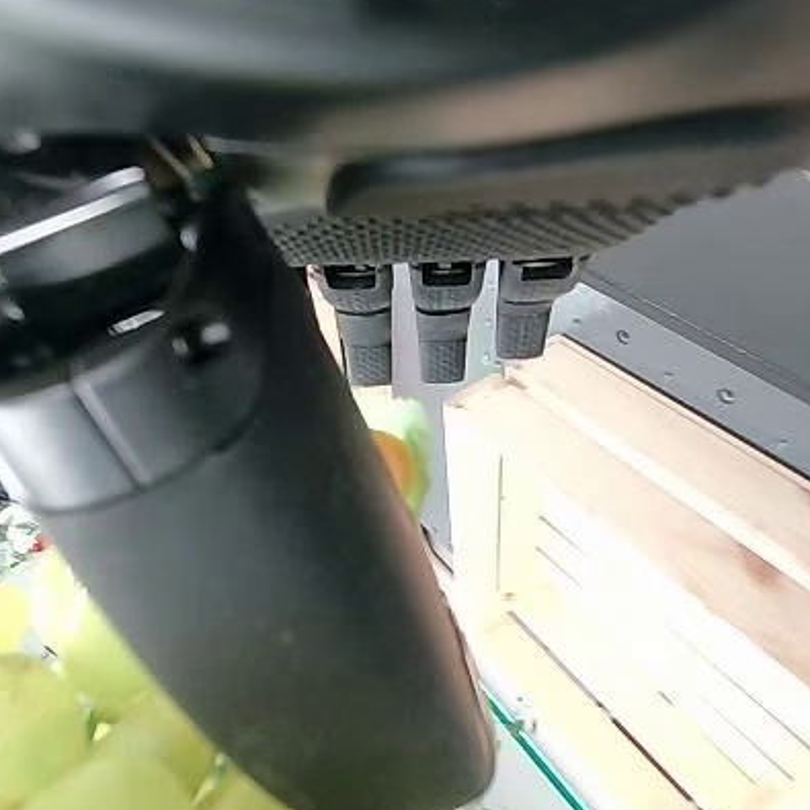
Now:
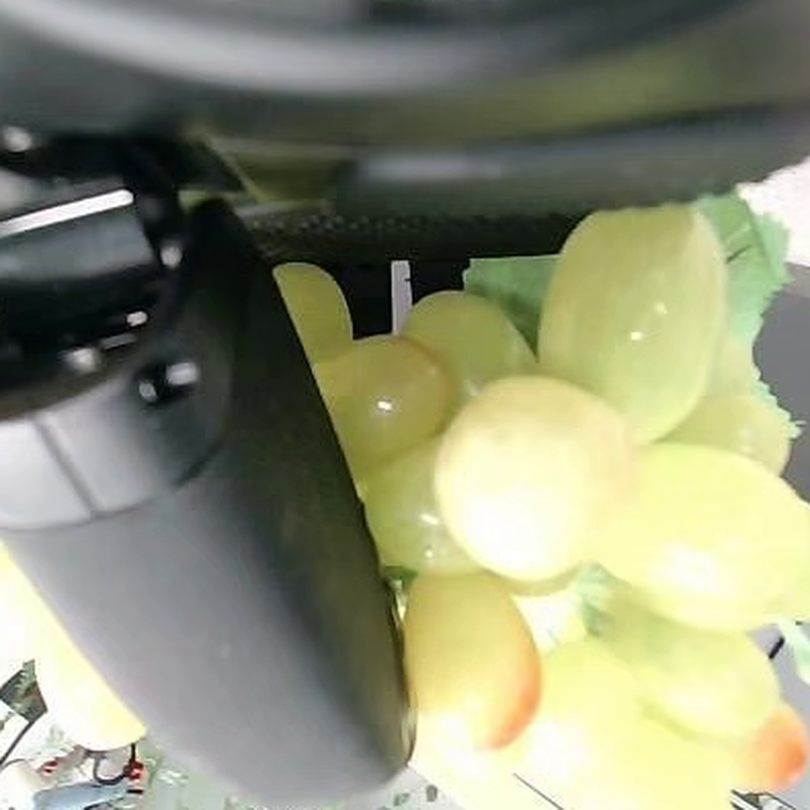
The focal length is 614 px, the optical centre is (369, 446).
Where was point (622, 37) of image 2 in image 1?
on the gripper
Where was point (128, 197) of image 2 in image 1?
moved
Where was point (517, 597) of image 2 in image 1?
out of view
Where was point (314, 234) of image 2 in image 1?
moved
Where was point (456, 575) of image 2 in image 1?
out of view
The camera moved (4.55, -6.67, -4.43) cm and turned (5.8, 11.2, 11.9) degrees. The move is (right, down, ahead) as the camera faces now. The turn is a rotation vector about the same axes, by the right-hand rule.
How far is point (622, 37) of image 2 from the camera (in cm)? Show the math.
In image 1: it moves with the camera, so can't triangulate
Depth ≈ 4.2 cm
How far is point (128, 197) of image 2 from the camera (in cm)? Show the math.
In image 1: it moved, so can't triangulate
Depth ≈ 4.9 cm
